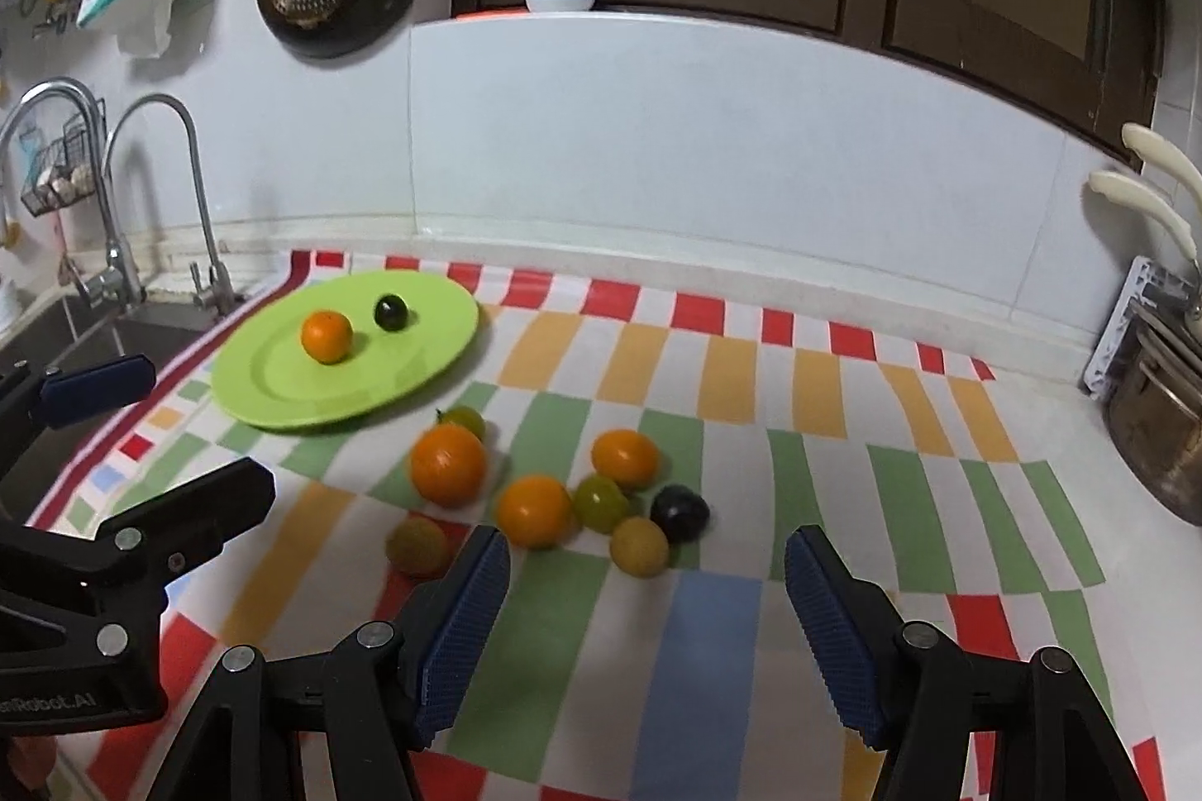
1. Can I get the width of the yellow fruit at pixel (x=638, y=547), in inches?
Roughly 1.1 in.
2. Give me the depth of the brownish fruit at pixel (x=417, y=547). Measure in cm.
The camera is 19.6 cm from the brownish fruit at pixel (x=417, y=547).
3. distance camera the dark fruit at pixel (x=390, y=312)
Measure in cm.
35.0 cm.
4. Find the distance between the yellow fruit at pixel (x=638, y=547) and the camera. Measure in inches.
The depth is 8.3 in.
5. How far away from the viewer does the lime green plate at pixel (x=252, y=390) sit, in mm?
277 mm, roughly.
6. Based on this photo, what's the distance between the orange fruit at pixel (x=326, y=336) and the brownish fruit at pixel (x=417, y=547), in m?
Estimated: 0.197 m.
